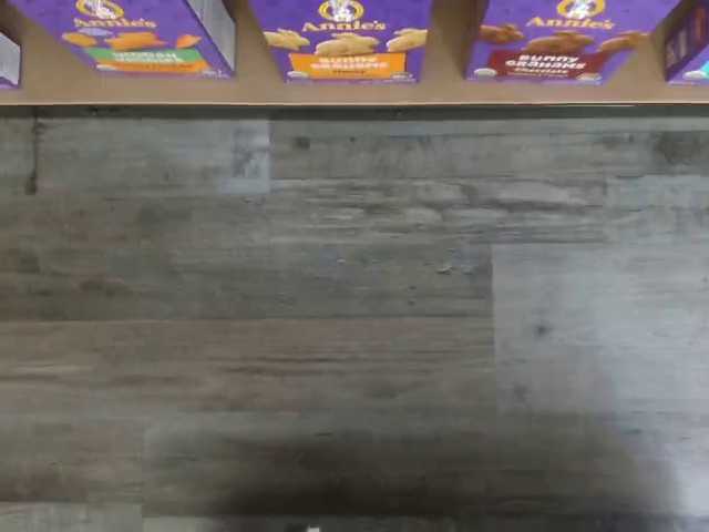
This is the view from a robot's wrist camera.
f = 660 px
**What depth does the camera see pixel (420,217) at? Tell me briefly.**
The camera's distance to pixel (420,217) comes out to 74.3 cm.

**Of the two, pixel (75,32) and pixel (411,423), which one is farther back? Use a full sentence.**
Between pixel (411,423) and pixel (75,32), the one that lies farther from the camera is pixel (411,423).

**Calculate the distance from pixel (134,177) to pixel (490,495). Tell me briefly.**
From pixel (134,177) to pixel (490,495) it is 52.6 cm.

**How far would I have to move to get from pixel (75,32) to pixel (334,297) in a straight line? Tell me briefly.**
Straight-line distance, pixel (75,32) to pixel (334,297): 35.5 cm.

**Can you tell how far pixel (334,297) is from the camera? Tell me briefly.**
From the lens, pixel (334,297) is about 74.0 cm away.

**Estimate the camera's range to pixel (490,495). Use a full sentence.**
From where the picture was taken, pixel (490,495) is about 72.1 cm away.

